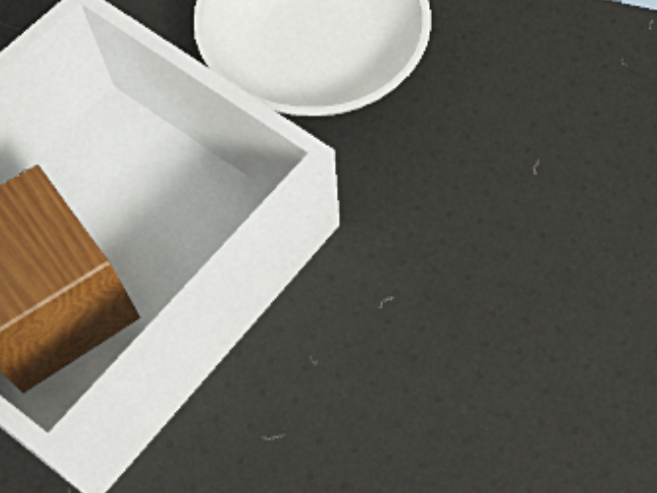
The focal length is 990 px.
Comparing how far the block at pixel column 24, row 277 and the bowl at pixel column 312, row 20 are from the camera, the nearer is the block.
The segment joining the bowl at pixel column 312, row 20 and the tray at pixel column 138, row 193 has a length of 4in.
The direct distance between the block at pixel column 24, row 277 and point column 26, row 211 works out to 1in.
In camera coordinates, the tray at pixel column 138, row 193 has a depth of 14in.
